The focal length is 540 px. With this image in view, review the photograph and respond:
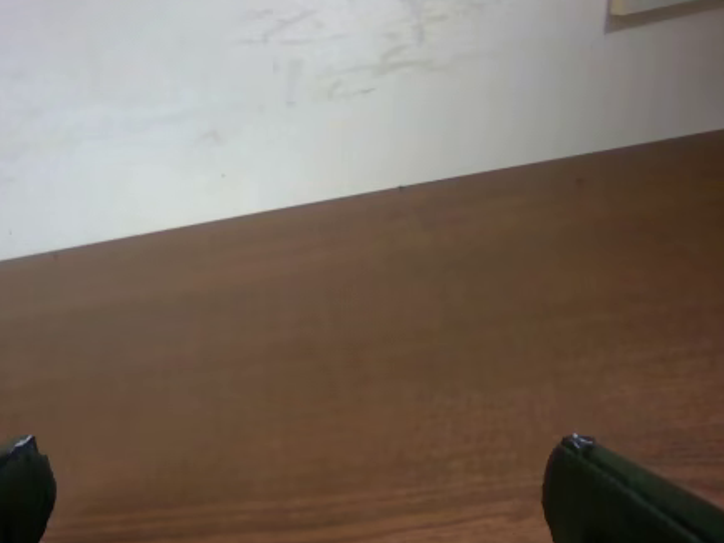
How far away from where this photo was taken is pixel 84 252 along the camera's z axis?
598mm

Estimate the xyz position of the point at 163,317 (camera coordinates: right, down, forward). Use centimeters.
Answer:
(-17.4, 4.0, 45.8)

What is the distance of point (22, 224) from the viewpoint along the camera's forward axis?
1.931ft

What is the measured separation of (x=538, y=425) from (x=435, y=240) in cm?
23.0

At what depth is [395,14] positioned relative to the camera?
1.762 ft

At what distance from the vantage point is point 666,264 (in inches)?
17.26

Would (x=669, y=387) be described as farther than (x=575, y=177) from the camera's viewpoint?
No

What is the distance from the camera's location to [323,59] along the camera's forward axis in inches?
21.55

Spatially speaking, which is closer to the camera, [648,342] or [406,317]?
[648,342]

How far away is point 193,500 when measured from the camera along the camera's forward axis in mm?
294

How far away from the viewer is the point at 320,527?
0.27 metres

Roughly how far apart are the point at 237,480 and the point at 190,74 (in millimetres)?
411

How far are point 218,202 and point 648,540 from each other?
22.92 inches

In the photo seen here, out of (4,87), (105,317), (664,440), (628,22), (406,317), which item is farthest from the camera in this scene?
(628,22)

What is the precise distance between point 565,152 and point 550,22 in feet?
0.46

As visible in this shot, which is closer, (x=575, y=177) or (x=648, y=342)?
(x=648, y=342)

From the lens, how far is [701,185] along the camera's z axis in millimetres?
537

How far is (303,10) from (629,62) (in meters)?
0.34

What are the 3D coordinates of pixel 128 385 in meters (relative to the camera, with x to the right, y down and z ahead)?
(-0.174, 0.085, 0.385)

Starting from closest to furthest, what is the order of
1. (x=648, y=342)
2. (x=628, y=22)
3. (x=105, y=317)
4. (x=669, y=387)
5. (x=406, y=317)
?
(x=669, y=387) < (x=648, y=342) < (x=406, y=317) < (x=105, y=317) < (x=628, y=22)

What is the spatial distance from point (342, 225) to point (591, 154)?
0.30 metres

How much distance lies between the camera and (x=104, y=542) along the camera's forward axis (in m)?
0.28

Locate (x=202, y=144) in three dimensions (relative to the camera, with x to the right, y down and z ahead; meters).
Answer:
(-0.175, -0.139, 0.572)
